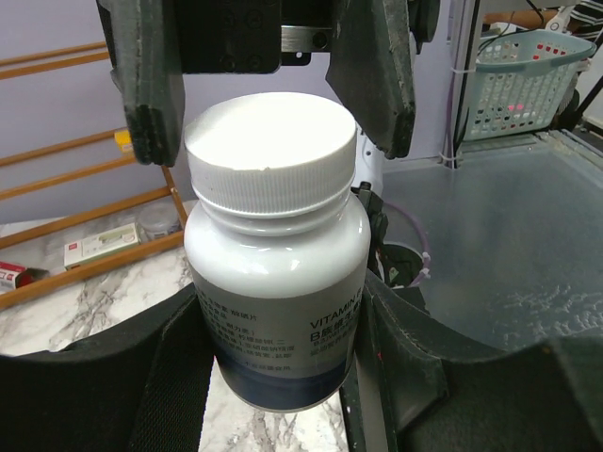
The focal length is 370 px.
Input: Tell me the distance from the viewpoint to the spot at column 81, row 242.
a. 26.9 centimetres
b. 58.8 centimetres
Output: b
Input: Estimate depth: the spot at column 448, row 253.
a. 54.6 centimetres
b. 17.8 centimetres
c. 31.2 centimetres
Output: a
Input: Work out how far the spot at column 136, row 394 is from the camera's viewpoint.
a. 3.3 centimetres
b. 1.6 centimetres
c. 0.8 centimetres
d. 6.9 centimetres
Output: d
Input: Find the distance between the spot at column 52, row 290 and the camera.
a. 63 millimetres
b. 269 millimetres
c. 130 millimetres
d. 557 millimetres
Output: d
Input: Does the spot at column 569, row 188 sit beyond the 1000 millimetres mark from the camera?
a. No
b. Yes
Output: a
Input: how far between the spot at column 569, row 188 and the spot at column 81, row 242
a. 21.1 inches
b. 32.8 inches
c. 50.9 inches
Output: b
